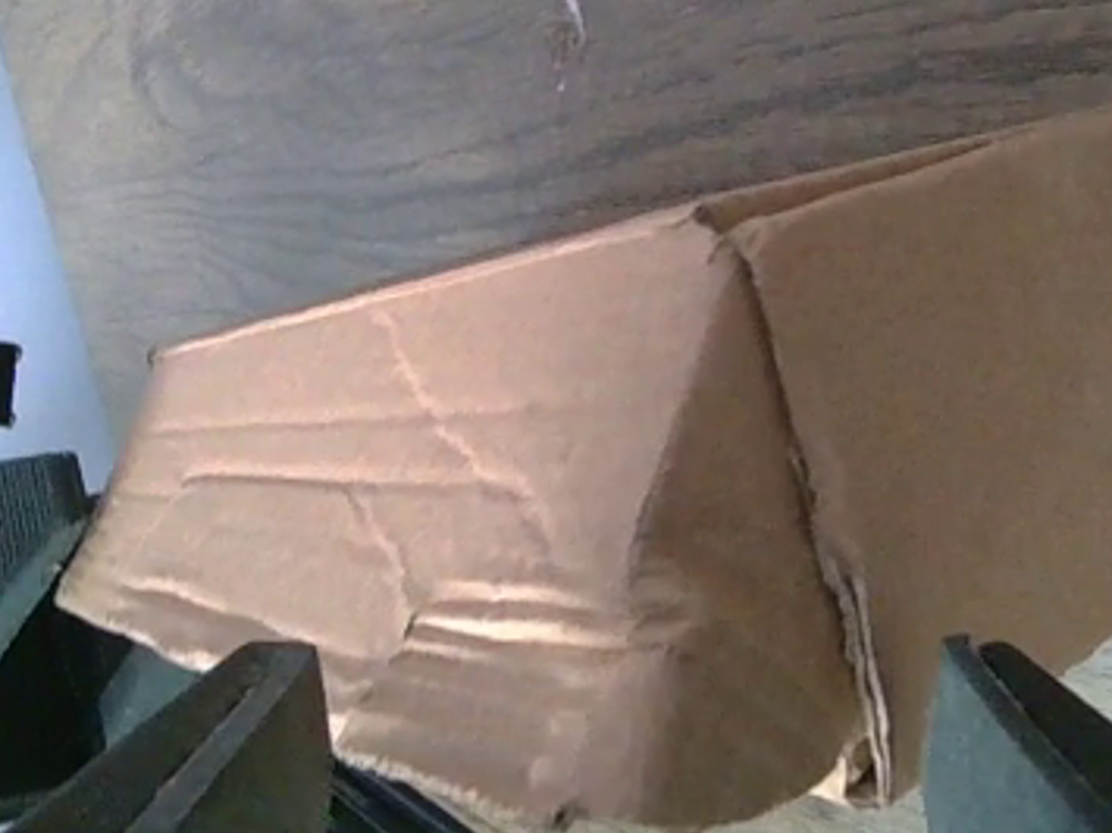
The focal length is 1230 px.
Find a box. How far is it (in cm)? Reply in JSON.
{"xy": [631, 512], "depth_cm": 10.0}
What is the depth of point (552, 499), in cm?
10.9
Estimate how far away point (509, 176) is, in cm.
29.3
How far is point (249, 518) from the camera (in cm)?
16.5
